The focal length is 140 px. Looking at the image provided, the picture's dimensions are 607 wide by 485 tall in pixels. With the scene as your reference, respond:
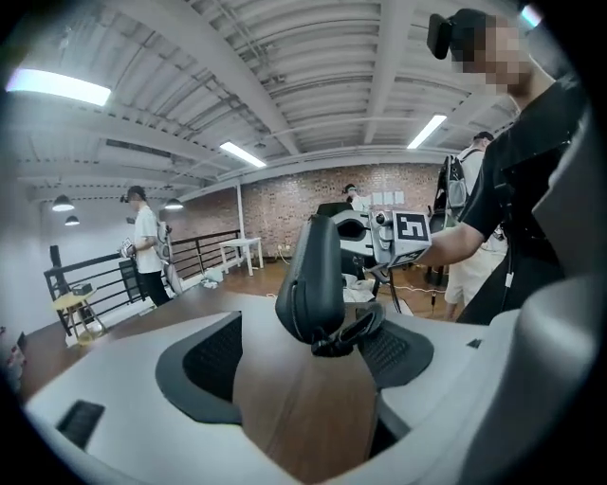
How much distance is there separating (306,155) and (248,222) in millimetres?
2559

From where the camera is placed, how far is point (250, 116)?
6.402ft

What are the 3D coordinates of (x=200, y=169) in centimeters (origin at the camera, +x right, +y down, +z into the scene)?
(-285.6, -197.3, 343.3)

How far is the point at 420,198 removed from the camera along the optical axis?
2973 mm

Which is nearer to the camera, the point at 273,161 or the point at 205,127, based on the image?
the point at 205,127

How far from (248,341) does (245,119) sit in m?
3.04

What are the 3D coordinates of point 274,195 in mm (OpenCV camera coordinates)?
(-708, -1190, 3977)

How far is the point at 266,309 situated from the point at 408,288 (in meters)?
2.25

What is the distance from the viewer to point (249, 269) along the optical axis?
9.861ft

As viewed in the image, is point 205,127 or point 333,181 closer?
point 205,127

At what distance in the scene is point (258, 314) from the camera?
1.876ft

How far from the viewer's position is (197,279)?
2565mm

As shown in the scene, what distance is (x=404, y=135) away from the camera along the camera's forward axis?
8.137 ft

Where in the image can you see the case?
[319, 274]

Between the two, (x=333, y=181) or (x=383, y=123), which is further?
(x=333, y=181)

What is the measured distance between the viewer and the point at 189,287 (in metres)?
2.30

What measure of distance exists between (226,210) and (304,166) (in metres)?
2.87

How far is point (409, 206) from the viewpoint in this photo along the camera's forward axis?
10.110 feet
